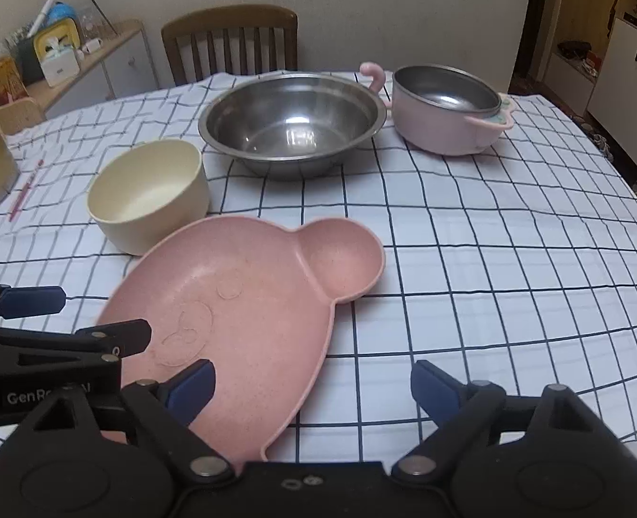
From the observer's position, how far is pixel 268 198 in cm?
31.5

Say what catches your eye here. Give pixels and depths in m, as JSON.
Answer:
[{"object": "steel liner", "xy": [449, 108], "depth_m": 0.296}, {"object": "cream bowl", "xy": [150, 196], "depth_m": 0.319}, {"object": "large steel bowl", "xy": [293, 122], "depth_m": 0.389}, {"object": "pink bear-shaped plate", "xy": [245, 319], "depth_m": 0.239}]

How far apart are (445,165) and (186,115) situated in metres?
0.338

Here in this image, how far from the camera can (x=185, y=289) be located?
0.248 meters

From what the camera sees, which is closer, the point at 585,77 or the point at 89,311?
the point at 89,311

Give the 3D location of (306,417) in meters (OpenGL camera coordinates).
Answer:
(-0.007, -0.096, -0.198)

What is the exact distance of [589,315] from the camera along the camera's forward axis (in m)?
0.234

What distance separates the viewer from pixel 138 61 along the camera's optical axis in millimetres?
871

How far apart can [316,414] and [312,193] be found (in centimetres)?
19.4

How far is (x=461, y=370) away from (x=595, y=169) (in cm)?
38.7

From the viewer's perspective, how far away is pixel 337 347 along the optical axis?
0.228 m

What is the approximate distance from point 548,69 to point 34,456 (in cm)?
324.0

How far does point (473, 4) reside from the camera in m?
0.833

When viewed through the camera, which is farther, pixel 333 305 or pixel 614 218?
pixel 614 218

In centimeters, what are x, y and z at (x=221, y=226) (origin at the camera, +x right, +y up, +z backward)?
(-7.3, 2.5, -26.1)

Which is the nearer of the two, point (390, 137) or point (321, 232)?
point (321, 232)

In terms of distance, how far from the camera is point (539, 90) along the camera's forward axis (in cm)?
216.6

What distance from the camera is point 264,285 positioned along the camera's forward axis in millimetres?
251
